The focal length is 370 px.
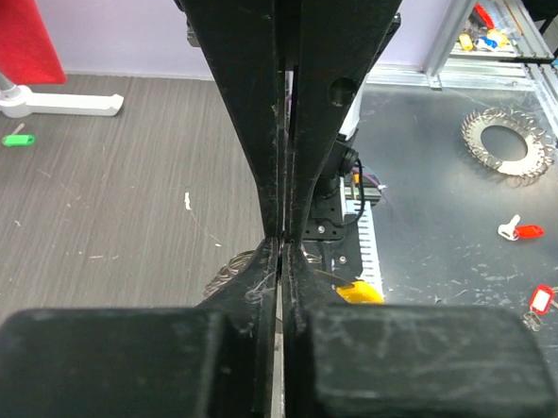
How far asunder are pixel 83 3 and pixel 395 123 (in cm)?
59.2

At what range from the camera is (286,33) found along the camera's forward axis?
9.1cm

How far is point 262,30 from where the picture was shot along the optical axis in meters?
0.09

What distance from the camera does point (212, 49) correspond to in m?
0.09

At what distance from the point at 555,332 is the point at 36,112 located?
2.911 feet

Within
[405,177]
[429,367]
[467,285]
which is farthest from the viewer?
[405,177]

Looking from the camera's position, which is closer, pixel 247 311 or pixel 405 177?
pixel 247 311

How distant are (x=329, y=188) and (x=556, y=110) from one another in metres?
0.53

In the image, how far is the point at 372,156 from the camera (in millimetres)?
637

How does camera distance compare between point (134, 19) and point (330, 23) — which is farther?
point (134, 19)

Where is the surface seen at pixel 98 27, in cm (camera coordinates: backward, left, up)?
(-67.5, 33.2, 33.4)

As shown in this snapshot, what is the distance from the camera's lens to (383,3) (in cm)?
7.7

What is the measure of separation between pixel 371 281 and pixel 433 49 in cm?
49.1

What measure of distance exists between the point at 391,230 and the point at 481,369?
0.55 metres

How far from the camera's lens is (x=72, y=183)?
22.90 inches

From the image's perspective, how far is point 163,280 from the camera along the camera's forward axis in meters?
0.51

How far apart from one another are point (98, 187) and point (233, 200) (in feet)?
0.70

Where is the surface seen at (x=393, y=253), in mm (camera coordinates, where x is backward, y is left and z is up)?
(-545, -169, -65)

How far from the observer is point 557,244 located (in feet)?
1.85

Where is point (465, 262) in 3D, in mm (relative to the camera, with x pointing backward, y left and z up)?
(-541, -276, -79)

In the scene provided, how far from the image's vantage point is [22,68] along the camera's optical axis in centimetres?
50.2

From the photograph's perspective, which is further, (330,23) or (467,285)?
(467,285)

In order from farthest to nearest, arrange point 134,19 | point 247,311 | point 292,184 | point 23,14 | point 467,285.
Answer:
point 134,19 > point 467,285 > point 23,14 > point 292,184 > point 247,311
